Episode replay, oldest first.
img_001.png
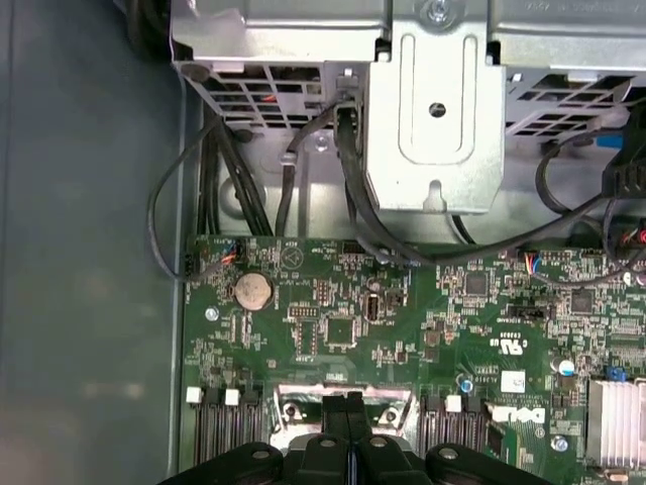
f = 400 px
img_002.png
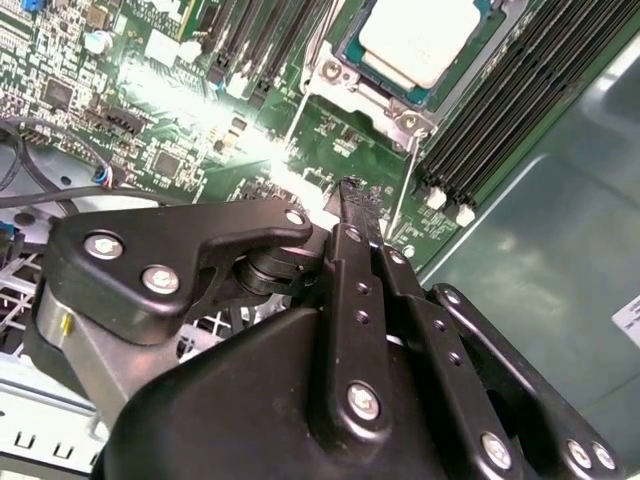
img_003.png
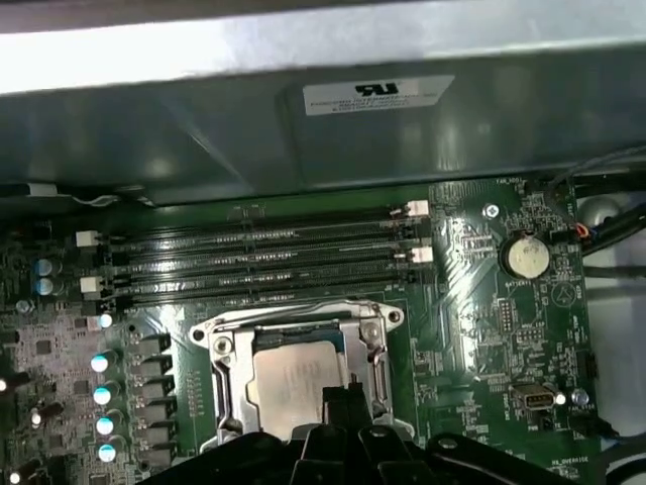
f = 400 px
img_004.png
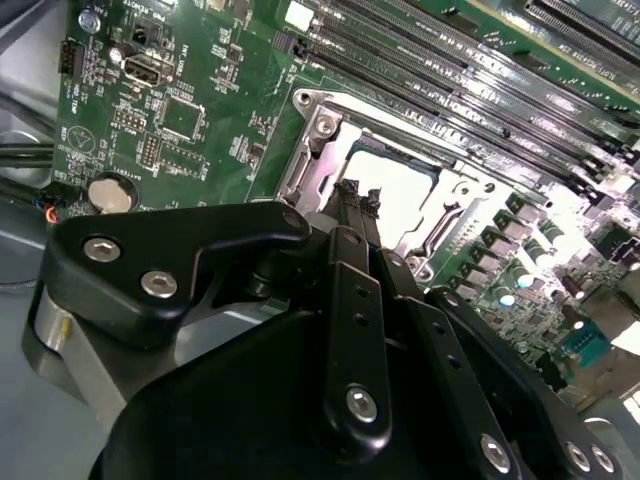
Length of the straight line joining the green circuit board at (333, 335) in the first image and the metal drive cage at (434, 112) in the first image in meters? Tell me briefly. They're about 0.130 m apart.
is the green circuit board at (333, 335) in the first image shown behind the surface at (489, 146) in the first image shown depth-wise yes
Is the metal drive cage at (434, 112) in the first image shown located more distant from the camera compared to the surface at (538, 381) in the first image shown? no
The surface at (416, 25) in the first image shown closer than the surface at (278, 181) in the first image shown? yes
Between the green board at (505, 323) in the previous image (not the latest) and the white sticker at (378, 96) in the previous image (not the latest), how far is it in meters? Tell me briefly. Roughly 0.152 m in a straight line.
